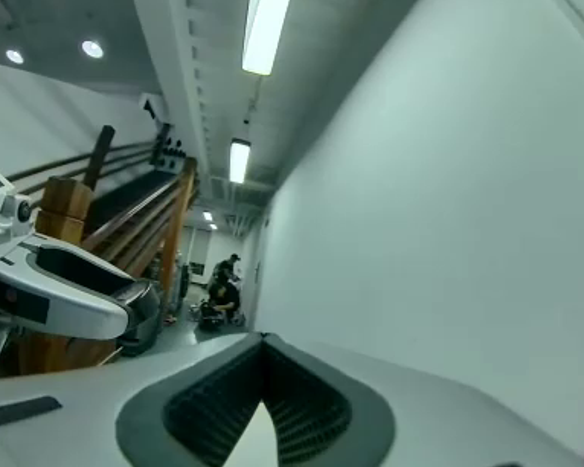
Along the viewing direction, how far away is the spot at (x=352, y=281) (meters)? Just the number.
0.909
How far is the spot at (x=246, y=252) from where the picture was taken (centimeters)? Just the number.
417.2
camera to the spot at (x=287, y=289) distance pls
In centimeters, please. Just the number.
180.9
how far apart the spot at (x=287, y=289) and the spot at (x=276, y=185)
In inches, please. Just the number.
78.6
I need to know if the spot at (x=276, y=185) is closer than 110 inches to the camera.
No.
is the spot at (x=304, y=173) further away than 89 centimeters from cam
Yes.
